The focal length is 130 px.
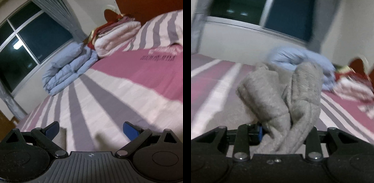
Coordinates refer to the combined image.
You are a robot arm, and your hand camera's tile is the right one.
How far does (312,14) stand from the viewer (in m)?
1.689

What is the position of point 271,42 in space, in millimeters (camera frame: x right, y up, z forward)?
(-144, 669, 1638)

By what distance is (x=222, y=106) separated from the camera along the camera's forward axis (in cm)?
33.5

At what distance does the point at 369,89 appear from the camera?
1050 mm

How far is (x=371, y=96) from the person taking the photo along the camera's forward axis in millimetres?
1057

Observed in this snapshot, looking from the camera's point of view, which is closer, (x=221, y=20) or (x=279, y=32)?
(x=221, y=20)

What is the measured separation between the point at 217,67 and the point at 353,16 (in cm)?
200.2

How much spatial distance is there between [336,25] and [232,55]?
1.718 meters

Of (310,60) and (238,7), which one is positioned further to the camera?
(238,7)

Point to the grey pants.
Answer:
(281, 96)

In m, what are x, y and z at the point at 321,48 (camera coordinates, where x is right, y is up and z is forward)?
(0.636, 0.685, 1.867)

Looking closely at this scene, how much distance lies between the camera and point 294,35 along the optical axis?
173.9 centimetres

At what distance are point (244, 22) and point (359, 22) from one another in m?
1.643

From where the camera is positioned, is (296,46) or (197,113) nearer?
(197,113)

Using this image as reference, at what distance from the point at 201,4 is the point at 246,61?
1.018 meters

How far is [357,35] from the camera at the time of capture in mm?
1440

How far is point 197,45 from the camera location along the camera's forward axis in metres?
1.256

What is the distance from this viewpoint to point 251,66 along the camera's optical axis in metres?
1.107
